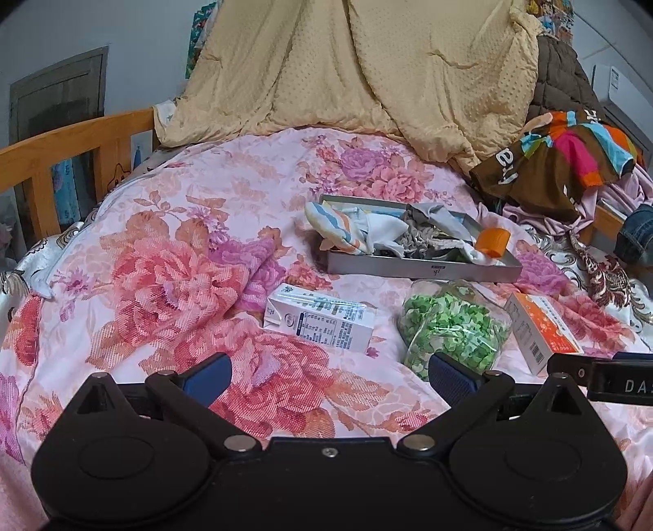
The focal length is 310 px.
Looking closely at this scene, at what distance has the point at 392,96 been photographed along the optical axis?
816 millimetres

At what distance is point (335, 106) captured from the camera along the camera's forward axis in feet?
2.527

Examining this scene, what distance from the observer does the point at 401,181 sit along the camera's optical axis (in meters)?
0.741

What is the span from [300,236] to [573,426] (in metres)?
0.459

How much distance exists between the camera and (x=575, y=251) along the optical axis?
0.505 m

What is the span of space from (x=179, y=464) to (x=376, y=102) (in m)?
0.997

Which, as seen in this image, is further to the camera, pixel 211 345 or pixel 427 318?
pixel 427 318

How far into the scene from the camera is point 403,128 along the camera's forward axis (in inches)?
30.76

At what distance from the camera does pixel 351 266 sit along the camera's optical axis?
0.433m

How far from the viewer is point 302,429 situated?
0.670 ft

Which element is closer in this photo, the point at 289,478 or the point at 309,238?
the point at 289,478

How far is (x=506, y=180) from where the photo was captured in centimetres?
71.7

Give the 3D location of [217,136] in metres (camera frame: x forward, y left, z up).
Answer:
(0.682, 0.290, 0.373)

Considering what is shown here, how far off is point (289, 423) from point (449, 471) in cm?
18.0

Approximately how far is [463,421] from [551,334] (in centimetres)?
36.8

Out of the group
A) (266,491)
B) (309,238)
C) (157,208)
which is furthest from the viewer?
(309,238)

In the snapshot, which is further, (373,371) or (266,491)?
(373,371)

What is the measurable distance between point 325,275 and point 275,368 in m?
0.210

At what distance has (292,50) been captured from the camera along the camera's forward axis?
766 mm

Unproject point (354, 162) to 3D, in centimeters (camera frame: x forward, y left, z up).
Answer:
(74.1, -6.2, 30.6)

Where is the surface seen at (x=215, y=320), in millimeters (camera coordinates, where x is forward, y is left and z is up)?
(278, 110, -37)

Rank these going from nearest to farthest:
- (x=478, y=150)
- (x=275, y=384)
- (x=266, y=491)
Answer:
1. (x=266, y=491)
2. (x=275, y=384)
3. (x=478, y=150)

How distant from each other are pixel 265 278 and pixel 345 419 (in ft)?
0.718
